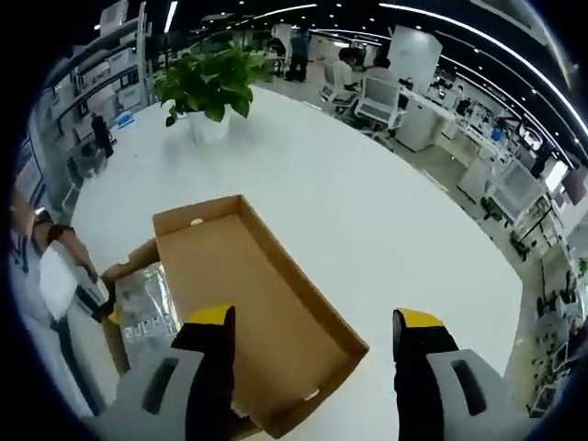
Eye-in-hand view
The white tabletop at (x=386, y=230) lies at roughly 16.4 inches from the camera.
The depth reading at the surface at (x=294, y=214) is 16.1 inches.
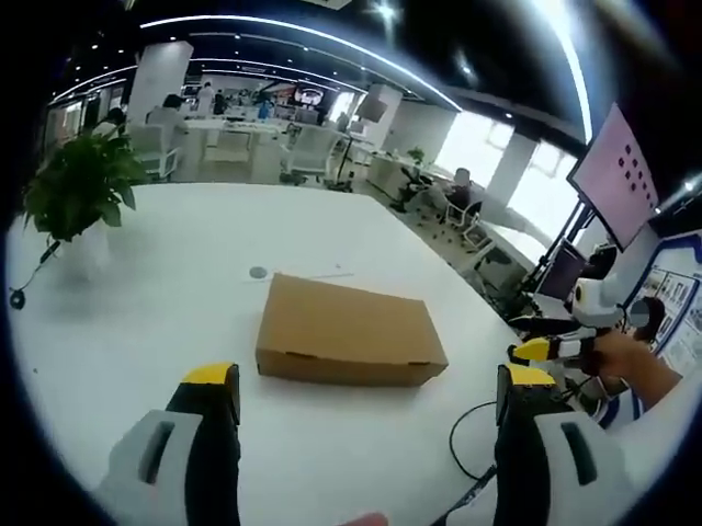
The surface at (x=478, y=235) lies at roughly 95.5 inches from the camera.
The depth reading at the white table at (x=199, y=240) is 19.4 inches.
